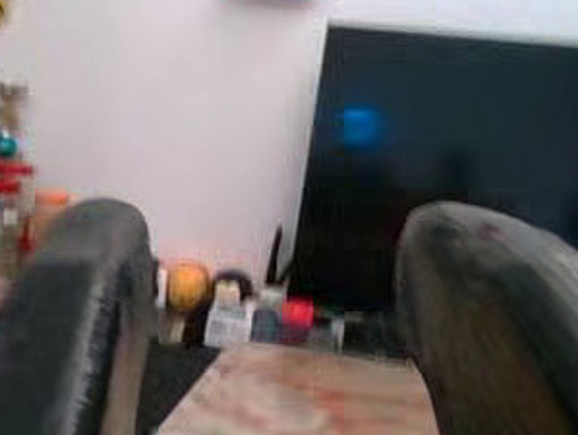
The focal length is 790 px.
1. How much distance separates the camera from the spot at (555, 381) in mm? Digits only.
66
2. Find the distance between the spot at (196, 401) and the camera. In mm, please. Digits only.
694
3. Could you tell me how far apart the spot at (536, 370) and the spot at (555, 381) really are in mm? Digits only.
2
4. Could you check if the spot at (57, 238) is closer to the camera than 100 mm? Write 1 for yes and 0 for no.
1
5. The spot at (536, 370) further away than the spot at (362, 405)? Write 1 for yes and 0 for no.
0
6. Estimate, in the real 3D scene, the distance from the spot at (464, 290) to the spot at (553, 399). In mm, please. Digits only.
16
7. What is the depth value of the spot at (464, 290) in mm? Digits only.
80
